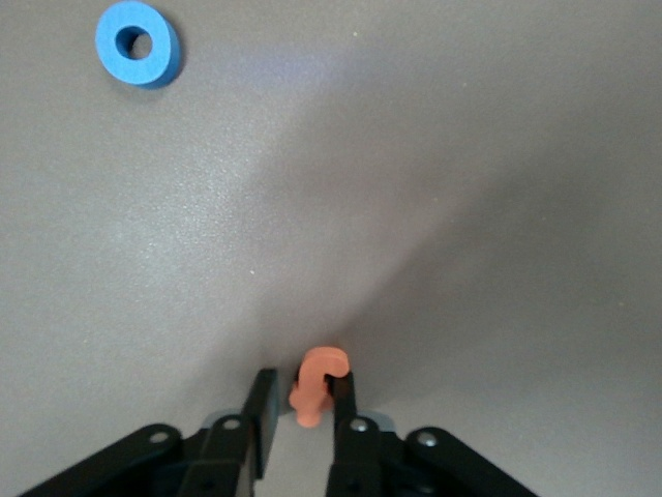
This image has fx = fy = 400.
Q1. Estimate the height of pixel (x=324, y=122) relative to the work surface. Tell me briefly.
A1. It's 0.0 centimetres up.

